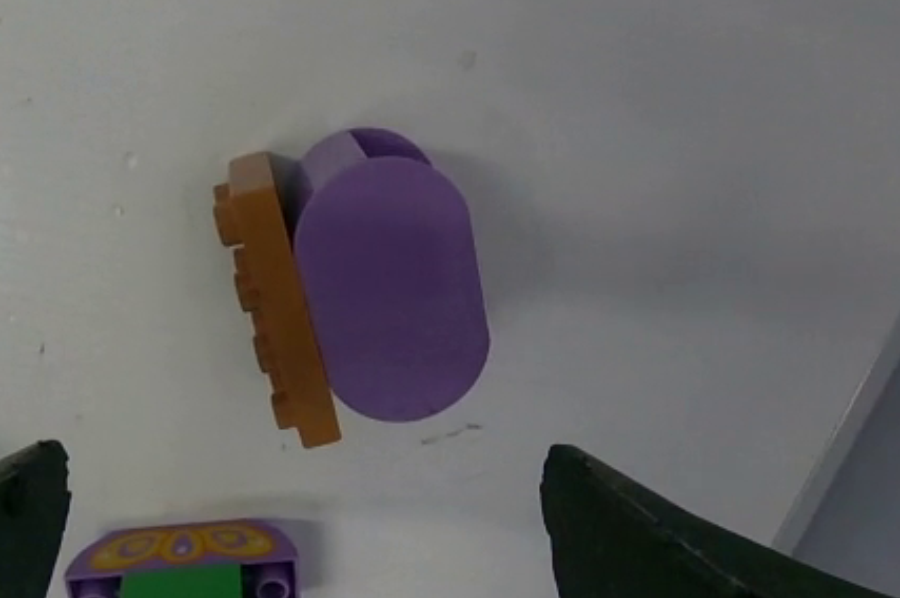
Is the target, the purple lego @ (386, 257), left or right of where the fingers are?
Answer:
Right.
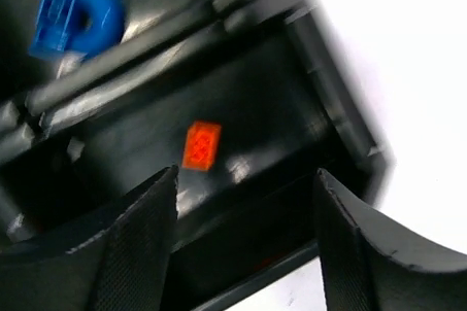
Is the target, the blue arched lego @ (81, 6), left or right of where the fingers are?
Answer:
Left.
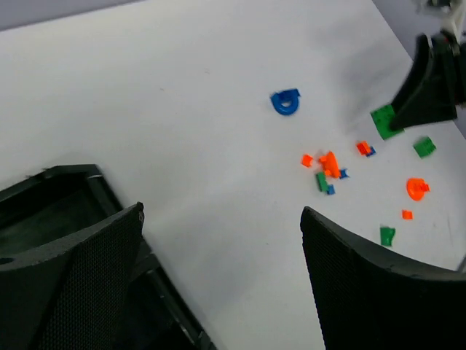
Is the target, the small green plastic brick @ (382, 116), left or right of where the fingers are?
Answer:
Right.
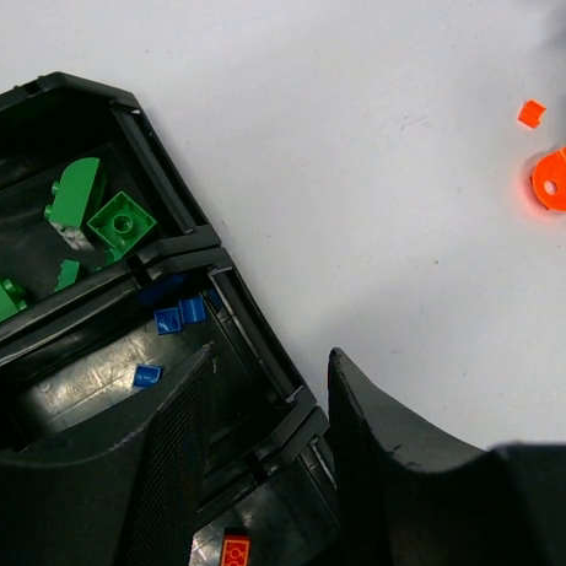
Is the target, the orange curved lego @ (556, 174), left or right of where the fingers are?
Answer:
Right.
